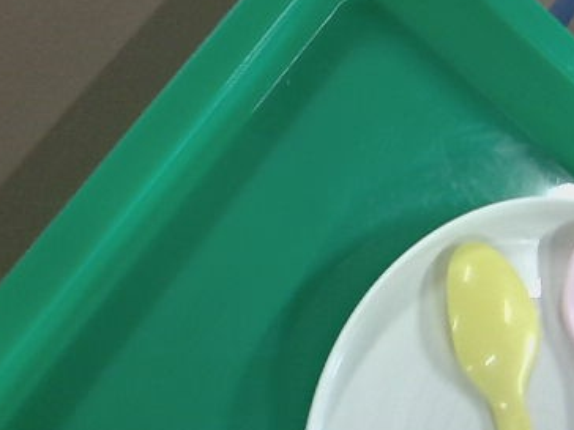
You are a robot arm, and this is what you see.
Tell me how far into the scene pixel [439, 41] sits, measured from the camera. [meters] Maybe 0.252 m.
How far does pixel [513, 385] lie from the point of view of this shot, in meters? Roughly 0.241 m.
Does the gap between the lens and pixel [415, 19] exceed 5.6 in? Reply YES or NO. YES
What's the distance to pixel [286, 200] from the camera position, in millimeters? I'd say 241 mm.
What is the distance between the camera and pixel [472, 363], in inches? I'd say 9.4 in.
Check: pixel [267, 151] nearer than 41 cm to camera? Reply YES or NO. YES
